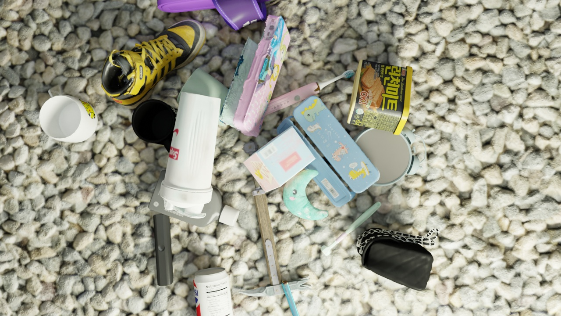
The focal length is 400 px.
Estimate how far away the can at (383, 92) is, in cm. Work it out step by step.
Edges: (387, 64), (375, 128)
True size across the view ≈ 12.6 cm
Apparent size = √((387 - 375)² + (128 - 64)²) = 65 px
Distance from the camera = focal length × true size / apparent size = 400 × 12.6 / 65 = 77.5 cm
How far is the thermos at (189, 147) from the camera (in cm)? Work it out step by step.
Edges: (206, 95), (181, 213)
True size across the view ≈ 22.1 cm
Apparent size = √((206 - 181)² + (213 - 95)²) = 121 px
Distance from the camera = focal length × true size / apparent size = 400 × 22.1 / 121 = 73.1 cm
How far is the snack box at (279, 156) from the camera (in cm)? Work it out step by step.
Edges: (255, 180), (305, 142)
True size across the view ≈ 11.9 cm
Apparent size = √((305 - 255)² + (180 - 142)²) = 63 px
Distance from the camera = focal length × true size / apparent size = 400 × 11.9 / 63 = 75.6 cm
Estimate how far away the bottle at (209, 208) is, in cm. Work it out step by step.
Edges: (154, 188), (236, 219)
True size across the view ≈ 17.8 cm
Apparent size = √((236 - 154)² + (219 - 188)²) = 88 px
Distance from the camera = focal length × true size / apparent size = 400 × 17.8 / 88 = 80.9 cm
